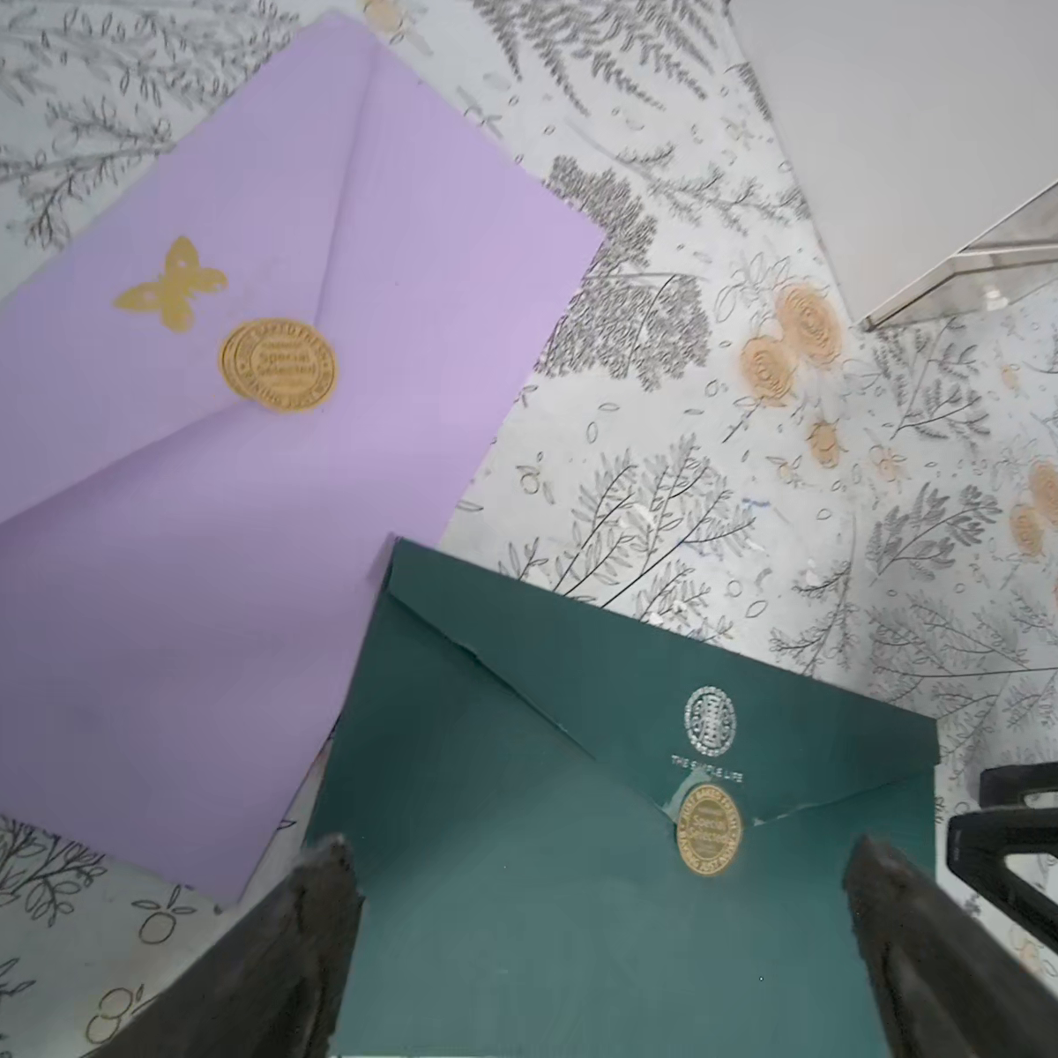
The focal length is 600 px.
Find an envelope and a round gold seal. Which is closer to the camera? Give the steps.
Envelope: at (62, 578), depth ~ 13.0 cm
Round gold seal: at (279, 358), depth ~ 16.2 cm
Comparison: 13.0 < 16.2
Closer: envelope
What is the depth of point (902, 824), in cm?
22.4
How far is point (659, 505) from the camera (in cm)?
20.9
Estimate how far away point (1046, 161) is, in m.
0.22
